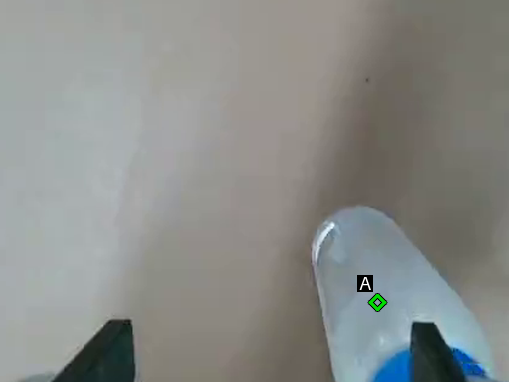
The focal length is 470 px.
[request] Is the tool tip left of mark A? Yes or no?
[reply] yes
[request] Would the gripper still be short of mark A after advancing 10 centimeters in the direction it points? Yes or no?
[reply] no
